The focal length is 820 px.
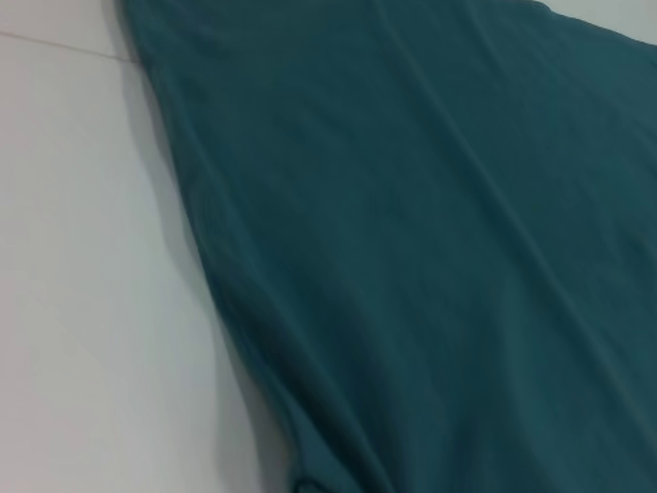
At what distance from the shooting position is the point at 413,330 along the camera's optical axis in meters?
0.298

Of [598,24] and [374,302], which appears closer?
[374,302]

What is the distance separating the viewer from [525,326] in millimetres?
330

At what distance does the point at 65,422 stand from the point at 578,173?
0.335m

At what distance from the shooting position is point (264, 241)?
30.4 centimetres

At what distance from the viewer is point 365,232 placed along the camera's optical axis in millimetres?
334

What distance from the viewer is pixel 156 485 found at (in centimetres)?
21.5

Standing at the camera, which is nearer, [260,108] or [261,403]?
[261,403]

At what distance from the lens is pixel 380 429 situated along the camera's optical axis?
0.255 metres

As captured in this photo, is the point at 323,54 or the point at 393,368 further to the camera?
the point at 323,54

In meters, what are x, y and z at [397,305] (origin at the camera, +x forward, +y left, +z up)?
(0.306, -0.026, -0.022)

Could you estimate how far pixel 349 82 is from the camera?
0.430 m

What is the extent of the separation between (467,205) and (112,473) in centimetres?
22.4

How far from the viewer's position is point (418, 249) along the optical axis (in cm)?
34.1

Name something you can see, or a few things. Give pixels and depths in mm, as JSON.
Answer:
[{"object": "table", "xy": [24, 35], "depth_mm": 348}]

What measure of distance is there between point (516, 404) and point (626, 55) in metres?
0.465

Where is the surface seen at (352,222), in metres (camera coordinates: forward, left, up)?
(0.335, -0.010, 0.010)

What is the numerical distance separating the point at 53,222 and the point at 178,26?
0.162 metres
